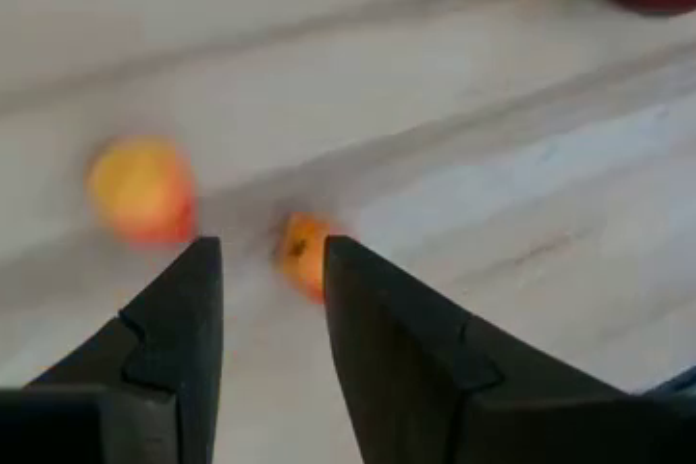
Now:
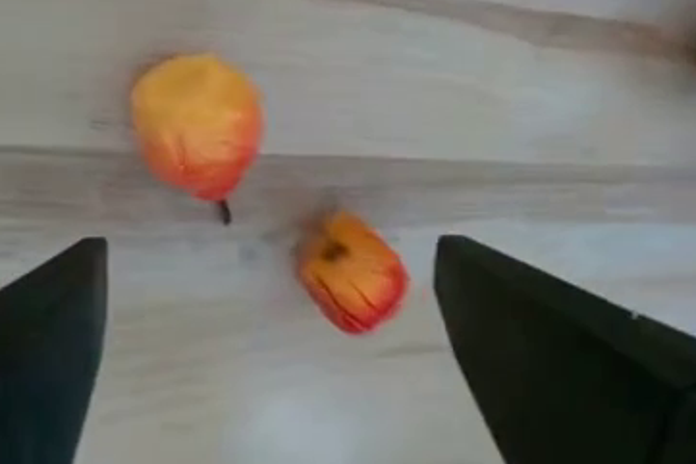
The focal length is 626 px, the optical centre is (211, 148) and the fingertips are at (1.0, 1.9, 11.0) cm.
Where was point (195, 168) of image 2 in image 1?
[150, 228]
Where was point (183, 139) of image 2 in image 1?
[131, 210]
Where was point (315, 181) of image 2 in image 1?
[269, 194]
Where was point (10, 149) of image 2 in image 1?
[10, 254]
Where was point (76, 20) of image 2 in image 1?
[25, 143]
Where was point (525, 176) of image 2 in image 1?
[453, 127]
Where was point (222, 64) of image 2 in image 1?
[149, 141]
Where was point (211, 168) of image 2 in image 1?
[163, 224]
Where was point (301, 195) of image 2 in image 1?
[262, 209]
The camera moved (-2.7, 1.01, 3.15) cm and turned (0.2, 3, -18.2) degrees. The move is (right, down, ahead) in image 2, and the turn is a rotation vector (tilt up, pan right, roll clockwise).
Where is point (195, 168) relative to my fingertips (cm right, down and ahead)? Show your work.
Same point in image 1: (150, 228)
Lens distortion: small
Without the rotation = (150, 228) rotated by (-0.2, -3, 18.2) degrees = (95, 202)
Disparity in x = 95 - 195 = -100 px
Pixels from centre = 95 - 211 = -116 px
Depth = (focal length × move right - pixels from centre × move ahead) / disparity = (626 × (-2.7) - (-116) × 3.15) / (-100) = (-1690.2 - (-365.4)) / (-100) = -1324.8 / (-100) = 13.2 cm
Right of the camera = (x - centre x) × depth / focal length = (195 - 211) × 13.2 / 626 = -0.3 cm
Down from the camera = (y - centre y) × depth / focal length = (168 - 148) × 13.2 / 626 = 0.4 cm
Offset = (right, down, depth) - fingertips = (-0.3, 0.4, 13.2) - (1.0, 1.9, 11.0) = (-1.3, -1.5, 2.2) cm
Between the fingers? no
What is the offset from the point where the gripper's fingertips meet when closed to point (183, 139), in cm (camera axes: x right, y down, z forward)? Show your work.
Same point in image 1: (131, 210)
Lens distortion: small
Without the rotation = (131, 210) rotated by (-0.2, -3, 18.2) degrees = (82, 179)
Disparity in x = 82 - 183 = -101 px
Pixels from centre = 82 - 211 = -129 px
Depth = (focal length × move right - pixels from centre × move ahead) / disparity = (626 × (-2.7) - (-129) × 3.15) / (-101) = (-1690.2 - (-406.35)) / (-101) = -1283.85 / (-101) = 12.7 cm
Right of the camera = (x - centre x) × depth / focal length = (183 - 211) × 12.7 / 626 = -0.6 cm
Down from the camera = (y - centre y) × depth / focal length = (139 - 148) × 12.7 / 626 = -0.2 cm
Offset = (right, down, depth) - fingertips = (-0.6, -0.2, 12.7) - (1.0, 1.9, 11.0) = (-1.6, -2.1, 1.7) cm
Between the fingers? no
